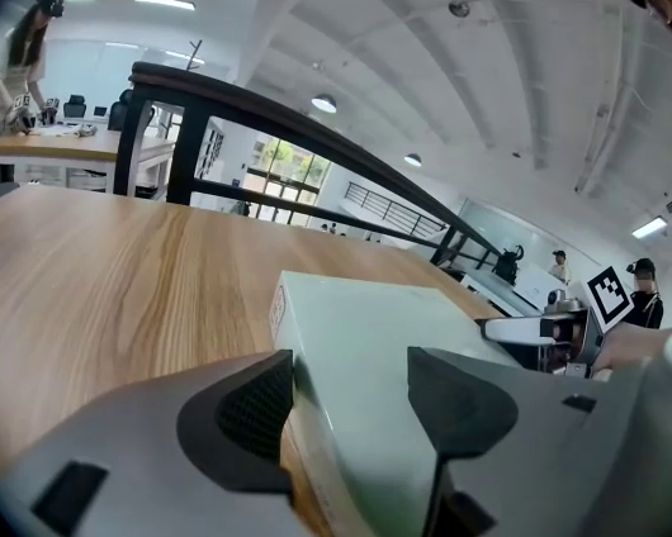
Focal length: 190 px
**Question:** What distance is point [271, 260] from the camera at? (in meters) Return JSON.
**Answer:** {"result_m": 0.29}

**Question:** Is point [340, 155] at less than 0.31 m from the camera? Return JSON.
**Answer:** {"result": false}

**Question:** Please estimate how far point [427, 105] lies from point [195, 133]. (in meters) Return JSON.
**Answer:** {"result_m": 5.73}

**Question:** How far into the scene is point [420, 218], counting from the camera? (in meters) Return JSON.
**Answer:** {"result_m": 6.26}

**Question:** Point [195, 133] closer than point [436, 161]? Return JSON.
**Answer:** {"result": true}

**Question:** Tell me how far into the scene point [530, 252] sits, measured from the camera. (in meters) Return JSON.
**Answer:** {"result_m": 4.16}

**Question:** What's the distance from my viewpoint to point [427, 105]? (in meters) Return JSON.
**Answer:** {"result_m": 3.60}

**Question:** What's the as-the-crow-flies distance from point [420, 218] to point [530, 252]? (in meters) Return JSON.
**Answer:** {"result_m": 3.85}

